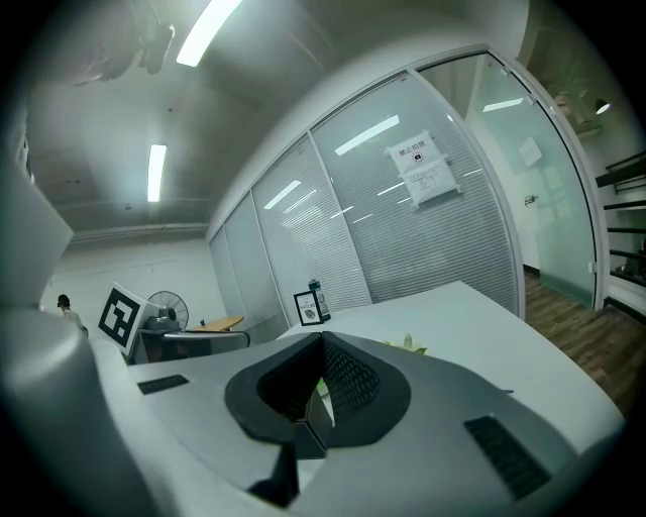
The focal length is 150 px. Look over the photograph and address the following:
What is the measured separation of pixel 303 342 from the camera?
9.0 cm

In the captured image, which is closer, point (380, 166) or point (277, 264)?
point (380, 166)

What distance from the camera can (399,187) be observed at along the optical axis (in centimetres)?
95.4

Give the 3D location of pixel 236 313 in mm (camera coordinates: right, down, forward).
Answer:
(-1751, 1133, 2762)

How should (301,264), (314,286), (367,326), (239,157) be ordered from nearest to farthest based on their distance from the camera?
(367,326) → (314,286) → (301,264) → (239,157)

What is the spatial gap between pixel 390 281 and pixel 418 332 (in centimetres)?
68.9

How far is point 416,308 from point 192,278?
4129mm

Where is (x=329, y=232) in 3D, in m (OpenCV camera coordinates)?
(0.058, -0.219, 1.319)

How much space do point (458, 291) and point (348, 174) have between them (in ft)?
3.635

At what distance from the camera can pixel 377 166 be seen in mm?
1015

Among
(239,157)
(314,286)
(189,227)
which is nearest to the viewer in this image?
(314,286)

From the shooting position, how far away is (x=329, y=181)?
1.246m

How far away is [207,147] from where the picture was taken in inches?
80.79

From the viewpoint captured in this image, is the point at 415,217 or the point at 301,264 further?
the point at 301,264

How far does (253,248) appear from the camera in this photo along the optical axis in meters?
2.061

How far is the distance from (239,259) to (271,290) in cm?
90.4

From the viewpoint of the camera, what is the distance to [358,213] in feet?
3.789

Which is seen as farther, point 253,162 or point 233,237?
point 233,237

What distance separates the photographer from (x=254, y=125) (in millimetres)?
1789

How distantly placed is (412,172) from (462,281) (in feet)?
2.661

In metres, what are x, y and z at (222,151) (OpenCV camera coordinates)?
(-1.920, -2.027, 2.261)

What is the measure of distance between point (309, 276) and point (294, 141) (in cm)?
145.6

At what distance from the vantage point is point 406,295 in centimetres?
102.4
